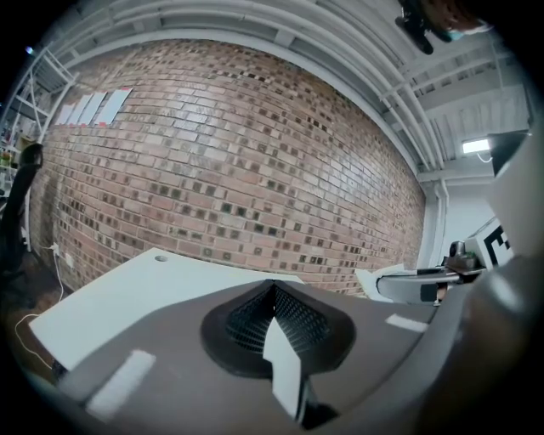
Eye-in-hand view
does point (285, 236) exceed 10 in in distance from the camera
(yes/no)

yes

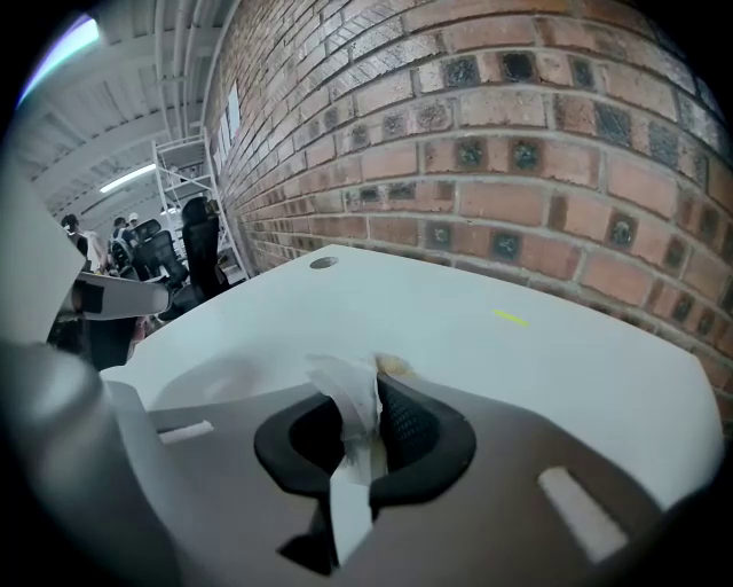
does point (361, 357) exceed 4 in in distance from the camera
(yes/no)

yes

